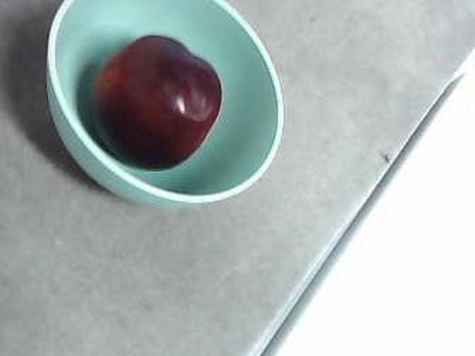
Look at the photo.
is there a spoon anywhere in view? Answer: no, there's no spoon in view.
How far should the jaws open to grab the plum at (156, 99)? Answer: ~2.4 inches
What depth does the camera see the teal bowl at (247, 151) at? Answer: ~13.4 inches
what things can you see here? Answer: a dark red fruit, a teal bowl, a grey surface
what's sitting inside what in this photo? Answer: a dark red round fruit is sitting inside a teal bowl.
